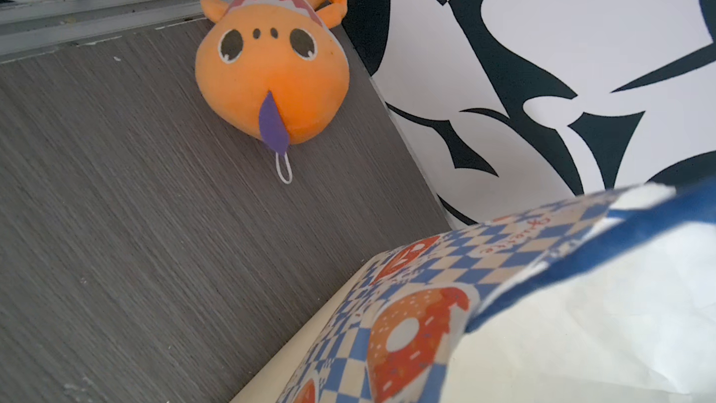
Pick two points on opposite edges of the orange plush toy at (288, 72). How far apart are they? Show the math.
Physical size ≈ 12.4 cm
Edges: (196, 72), (348, 72)
Size in the image = 348 - 196 = 152 px
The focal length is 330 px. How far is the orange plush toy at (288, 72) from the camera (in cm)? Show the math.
Distance from the camera = focal length × physical size / size in the image = 330 × 12.4 / 152 = 26.9 cm
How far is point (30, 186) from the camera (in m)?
0.226
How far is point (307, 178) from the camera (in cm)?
35.7
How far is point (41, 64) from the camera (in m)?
0.243
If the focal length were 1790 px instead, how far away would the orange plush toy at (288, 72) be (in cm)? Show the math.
Distance from the camera = focal length × physical size / size in the image = 1790 × 12.4 / 152 = 146.0 cm
